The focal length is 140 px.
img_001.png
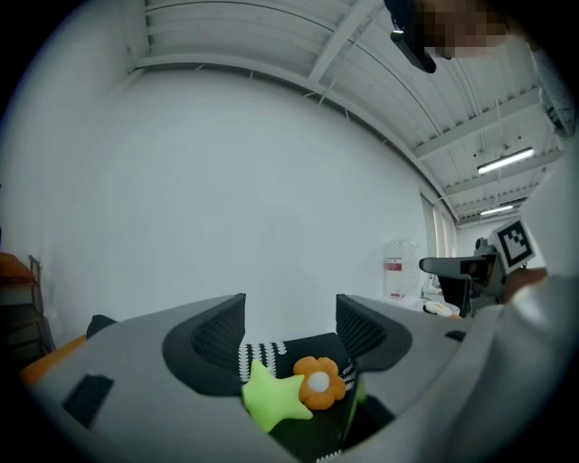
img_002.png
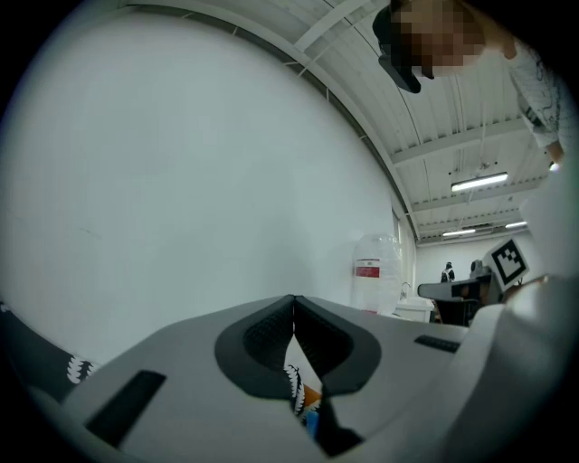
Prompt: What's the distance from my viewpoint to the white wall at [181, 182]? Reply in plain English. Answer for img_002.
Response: The distance from the camera to the white wall at [181, 182] comes out to 32.0 cm.

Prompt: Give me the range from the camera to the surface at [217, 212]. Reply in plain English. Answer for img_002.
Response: Looking through the camera, the surface at [217, 212] is about 37.9 cm away.

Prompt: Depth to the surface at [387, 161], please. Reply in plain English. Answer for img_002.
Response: The camera sees the surface at [387, 161] at a depth of 164.4 cm.

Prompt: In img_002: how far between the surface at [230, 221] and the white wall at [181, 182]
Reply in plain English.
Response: Between the surface at [230, 221] and the white wall at [181, 182], the distance is 19.1 cm.

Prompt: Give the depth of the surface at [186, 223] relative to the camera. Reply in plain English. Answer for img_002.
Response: The surface at [186, 223] is at a depth of 31.8 cm.

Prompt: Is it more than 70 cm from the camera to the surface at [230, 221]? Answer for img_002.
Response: No

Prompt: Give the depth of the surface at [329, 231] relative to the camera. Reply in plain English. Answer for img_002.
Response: Seen from the camera, the surface at [329, 231] lies at a depth of 71.1 cm.

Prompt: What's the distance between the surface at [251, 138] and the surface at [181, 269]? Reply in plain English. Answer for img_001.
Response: The direct distance between the surface at [251, 138] and the surface at [181, 269] works out to 87.1 cm.

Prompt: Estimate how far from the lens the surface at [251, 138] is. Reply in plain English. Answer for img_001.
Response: Along the camera's viewing axis, the surface at [251, 138] is 77.4 cm out.

